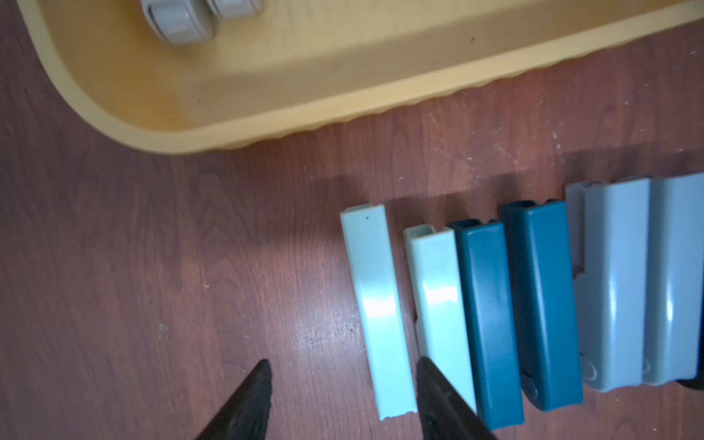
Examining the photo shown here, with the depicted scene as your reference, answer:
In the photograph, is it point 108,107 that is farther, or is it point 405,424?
point 405,424

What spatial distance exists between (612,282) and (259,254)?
241 mm

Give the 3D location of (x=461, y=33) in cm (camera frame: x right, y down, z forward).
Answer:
(7.8, -12.2, 16.9)

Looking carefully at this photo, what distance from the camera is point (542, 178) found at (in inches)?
7.23

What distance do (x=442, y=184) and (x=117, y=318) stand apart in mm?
258

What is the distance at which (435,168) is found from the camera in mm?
181

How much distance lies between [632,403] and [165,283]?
386 millimetres

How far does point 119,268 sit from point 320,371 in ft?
0.543

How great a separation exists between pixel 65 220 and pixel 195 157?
10.2cm

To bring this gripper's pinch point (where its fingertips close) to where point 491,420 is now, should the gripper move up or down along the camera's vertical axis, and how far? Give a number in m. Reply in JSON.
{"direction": "down", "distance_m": 0.075}

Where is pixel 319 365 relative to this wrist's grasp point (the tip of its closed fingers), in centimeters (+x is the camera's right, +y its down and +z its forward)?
(-2.3, 5.5, 9.8)

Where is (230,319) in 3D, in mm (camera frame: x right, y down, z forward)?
(-90, 69, 186)

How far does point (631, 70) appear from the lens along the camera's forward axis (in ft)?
0.578

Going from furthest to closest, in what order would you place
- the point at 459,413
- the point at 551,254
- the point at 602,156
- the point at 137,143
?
the point at 602,156 → the point at 551,254 → the point at 137,143 → the point at 459,413

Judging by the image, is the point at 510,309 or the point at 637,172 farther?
the point at 637,172

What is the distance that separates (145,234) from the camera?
178 millimetres

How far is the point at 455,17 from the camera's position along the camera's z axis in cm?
16.8

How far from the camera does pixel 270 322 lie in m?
0.188

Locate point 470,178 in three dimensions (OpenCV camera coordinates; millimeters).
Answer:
(90, -31, 182)

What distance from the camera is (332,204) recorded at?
0.181 metres

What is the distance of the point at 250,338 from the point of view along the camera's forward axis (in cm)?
18.9

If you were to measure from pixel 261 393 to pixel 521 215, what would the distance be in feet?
0.550

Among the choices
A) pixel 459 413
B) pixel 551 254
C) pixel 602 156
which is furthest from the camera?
pixel 602 156

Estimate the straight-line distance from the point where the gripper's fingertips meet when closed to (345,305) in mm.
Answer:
94

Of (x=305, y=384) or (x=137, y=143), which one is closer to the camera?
(x=137, y=143)

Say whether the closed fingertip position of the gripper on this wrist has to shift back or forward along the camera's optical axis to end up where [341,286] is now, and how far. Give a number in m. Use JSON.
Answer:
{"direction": "forward", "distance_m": 0.092}

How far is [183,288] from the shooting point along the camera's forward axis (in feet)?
0.599
